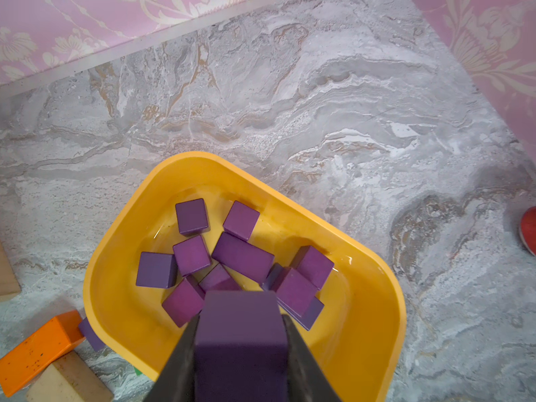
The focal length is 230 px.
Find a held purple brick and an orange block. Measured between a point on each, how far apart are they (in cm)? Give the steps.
Held purple brick: pixel (240, 334), depth ≈ 7.4 cm
Orange block: pixel (37, 351), depth ≈ 19.6 cm
Offset across the image ≈ 19.5 cm
Depth offset = 19.6 - 7.4 = 12.2 cm
Straight-line distance = sqrt(offset across the image^2 + depth offset^2) = sqrt(19.5^2 + 12.2^2) = 23.0 cm
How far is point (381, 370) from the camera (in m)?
0.175
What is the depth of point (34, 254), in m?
0.241
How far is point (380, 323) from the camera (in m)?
0.196
